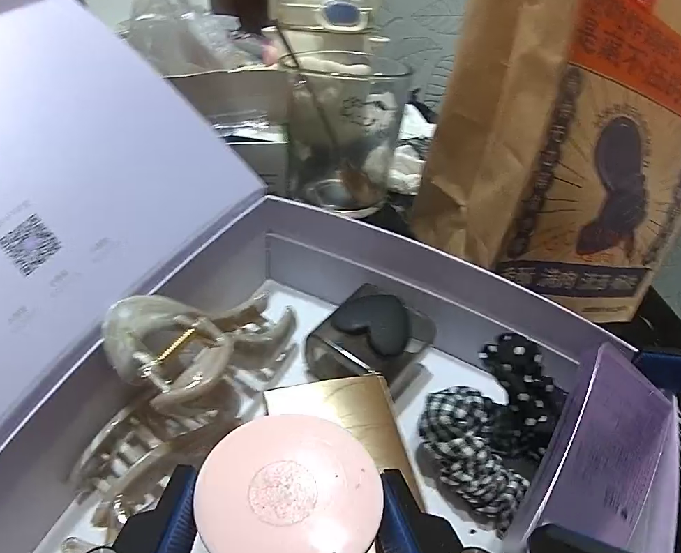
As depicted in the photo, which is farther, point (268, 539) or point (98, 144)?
point (98, 144)

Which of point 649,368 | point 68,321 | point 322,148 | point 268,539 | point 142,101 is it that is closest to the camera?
point 268,539

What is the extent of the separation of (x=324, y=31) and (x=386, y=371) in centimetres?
27.2

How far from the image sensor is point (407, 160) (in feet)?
1.175

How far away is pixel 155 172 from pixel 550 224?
7.28 inches

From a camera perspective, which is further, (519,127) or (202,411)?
(519,127)

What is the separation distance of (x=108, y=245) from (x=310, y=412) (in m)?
0.099

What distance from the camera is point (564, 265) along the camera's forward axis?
214 mm

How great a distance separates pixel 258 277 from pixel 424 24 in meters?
0.576

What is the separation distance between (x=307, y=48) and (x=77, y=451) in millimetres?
319

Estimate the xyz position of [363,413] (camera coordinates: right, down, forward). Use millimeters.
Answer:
(8, 47, 142)

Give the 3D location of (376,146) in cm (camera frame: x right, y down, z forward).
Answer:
(2.6, -9.1, 28.9)

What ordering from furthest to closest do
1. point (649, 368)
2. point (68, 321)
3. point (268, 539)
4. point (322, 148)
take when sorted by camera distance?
1. point (322, 148)
2. point (649, 368)
3. point (68, 321)
4. point (268, 539)

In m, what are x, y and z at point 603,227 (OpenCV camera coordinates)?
(0.143, -0.034, 0.202)

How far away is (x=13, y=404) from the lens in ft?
0.341

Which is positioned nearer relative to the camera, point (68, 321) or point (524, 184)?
point (68, 321)

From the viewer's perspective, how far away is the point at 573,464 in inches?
4.75

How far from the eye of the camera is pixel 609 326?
25.8cm

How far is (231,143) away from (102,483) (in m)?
0.189

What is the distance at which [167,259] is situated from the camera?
0.534 feet

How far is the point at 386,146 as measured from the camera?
29.0cm

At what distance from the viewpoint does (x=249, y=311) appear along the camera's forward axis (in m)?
0.193

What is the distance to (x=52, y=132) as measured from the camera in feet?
0.474
